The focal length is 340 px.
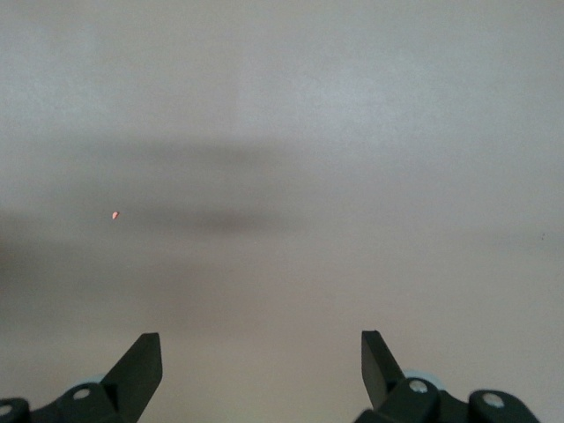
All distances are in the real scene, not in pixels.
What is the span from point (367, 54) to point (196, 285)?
1.418ft

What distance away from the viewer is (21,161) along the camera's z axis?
0.519 metres

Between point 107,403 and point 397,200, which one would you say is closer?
point 107,403

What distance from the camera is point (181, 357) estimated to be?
59.1 centimetres

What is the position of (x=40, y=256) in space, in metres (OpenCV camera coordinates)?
(-0.401, 0.073, 0.557)

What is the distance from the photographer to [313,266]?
540mm

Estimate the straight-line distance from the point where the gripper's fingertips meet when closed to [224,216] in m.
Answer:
0.376

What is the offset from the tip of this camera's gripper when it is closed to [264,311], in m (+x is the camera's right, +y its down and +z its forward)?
(-0.021, 0.103, 0.399)

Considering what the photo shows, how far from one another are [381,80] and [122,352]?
61.1 cm

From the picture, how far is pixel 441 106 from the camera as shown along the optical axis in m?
0.473

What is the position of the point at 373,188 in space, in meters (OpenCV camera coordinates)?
(0.132, -0.037, 0.505)

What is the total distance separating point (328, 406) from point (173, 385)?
280mm

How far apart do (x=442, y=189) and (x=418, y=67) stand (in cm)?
17.7

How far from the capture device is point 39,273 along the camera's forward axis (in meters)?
0.564

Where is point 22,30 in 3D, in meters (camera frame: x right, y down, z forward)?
(-0.366, -0.255, 0.473)

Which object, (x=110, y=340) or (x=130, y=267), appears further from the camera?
(x=110, y=340)

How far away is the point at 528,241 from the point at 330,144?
0.337m

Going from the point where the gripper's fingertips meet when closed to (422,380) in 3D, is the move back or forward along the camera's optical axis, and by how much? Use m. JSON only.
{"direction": "back", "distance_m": 0.053}

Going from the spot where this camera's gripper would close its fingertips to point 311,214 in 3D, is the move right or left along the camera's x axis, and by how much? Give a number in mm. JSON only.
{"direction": "right", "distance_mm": 52}

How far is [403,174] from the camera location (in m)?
0.499

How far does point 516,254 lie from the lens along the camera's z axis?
52.0cm

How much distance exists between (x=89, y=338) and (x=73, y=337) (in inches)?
1.12

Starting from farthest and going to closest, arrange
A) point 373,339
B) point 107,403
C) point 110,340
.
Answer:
point 110,340 > point 373,339 > point 107,403

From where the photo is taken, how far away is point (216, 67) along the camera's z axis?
0.474 m

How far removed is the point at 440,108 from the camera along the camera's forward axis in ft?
1.555

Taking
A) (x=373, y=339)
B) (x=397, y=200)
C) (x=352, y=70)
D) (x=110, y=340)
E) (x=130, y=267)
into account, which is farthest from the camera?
(x=110, y=340)

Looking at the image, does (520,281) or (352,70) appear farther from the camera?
(520,281)
